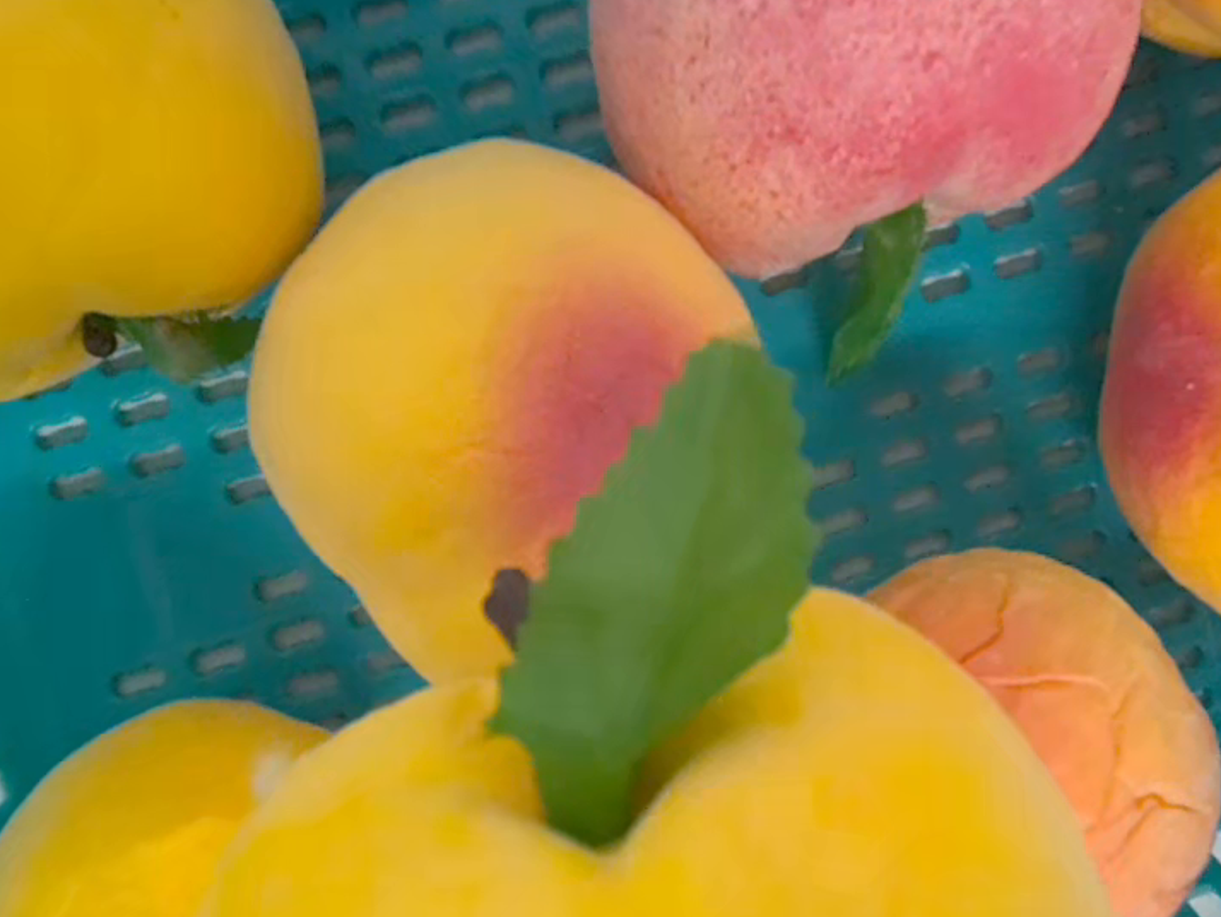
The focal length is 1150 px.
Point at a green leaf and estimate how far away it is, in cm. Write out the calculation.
Location: (678, 568)
Endpoints: (536, 769), (798, 416)
Size in pixels = sqrt((798 - 536)^2 + (769 - 416)^2) = 440 px
True size: about 2.9 cm
Distance from the camera = focal length * true size / size in pixels = 1150 * 2.9 / 440 = 7.6 cm
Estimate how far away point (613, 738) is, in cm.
7.8
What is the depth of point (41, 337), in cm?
15.5
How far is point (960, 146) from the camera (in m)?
0.15
